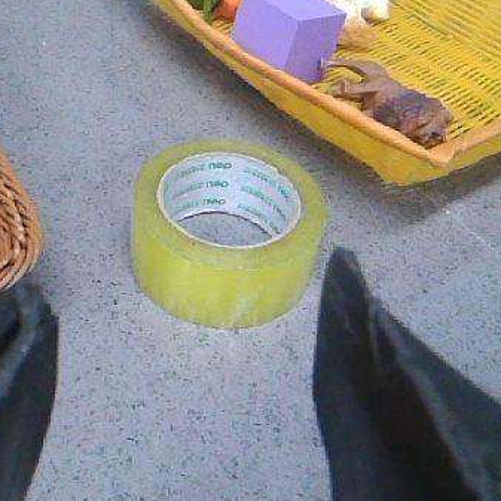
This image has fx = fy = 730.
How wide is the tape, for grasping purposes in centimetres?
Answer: 10.1 cm
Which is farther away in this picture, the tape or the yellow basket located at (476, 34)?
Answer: the yellow basket
